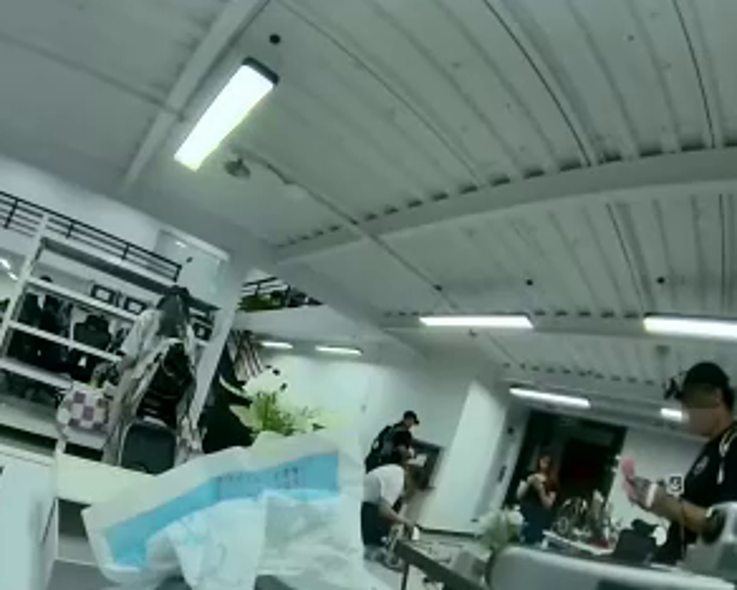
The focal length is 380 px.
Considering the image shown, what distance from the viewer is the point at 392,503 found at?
3419 mm

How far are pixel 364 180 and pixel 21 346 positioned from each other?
3350 millimetres

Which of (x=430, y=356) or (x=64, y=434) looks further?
(x=430, y=356)

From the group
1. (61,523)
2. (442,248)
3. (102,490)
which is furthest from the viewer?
(442,248)

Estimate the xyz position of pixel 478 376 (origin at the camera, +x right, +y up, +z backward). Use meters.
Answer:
(1.467, -1.022, -5.238)

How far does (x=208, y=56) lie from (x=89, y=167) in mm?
2194

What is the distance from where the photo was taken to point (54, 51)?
1856 mm

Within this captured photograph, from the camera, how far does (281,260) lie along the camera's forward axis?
13.814 ft

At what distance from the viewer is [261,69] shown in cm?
174.3

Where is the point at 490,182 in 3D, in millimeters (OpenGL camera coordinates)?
(822, 742, -2728)

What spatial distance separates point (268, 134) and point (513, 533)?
8.909 feet

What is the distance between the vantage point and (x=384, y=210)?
130.60 inches

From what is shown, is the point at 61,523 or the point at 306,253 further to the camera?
the point at 306,253

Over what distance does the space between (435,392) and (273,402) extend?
4.738 m

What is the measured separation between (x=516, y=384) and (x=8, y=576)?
5.896 metres

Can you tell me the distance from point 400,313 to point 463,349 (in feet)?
3.308

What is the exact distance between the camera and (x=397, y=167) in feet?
9.199

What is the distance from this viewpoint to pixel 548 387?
5352mm

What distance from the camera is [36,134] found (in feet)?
8.823

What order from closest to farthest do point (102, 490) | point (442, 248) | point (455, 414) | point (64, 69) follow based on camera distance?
point (102, 490) < point (64, 69) < point (442, 248) < point (455, 414)

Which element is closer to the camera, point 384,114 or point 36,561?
point 36,561

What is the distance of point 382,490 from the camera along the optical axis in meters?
3.492

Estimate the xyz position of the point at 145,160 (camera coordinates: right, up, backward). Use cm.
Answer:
(-171.4, 121.3, -279.1)
